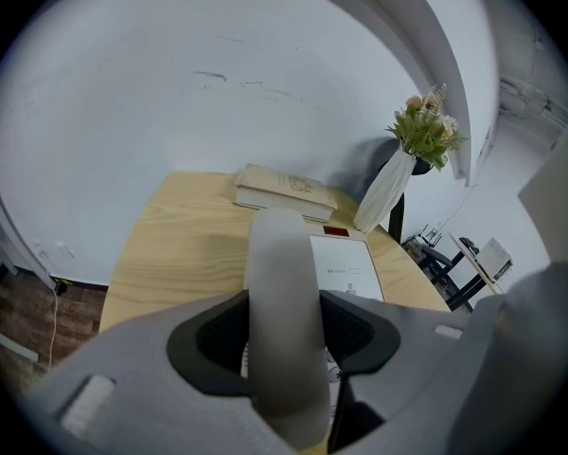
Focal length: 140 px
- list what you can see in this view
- A wooden table with a thick book, a white vase of flowers, a white device with a pale panel and a long pale object in the gripper, plus another desk in the background.
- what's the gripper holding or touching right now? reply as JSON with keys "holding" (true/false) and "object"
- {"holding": true, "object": "long pale grey-white rounded object, looks like a phone handset"}
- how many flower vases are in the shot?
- There is one flower vase.
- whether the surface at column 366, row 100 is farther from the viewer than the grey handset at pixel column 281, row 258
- Yes
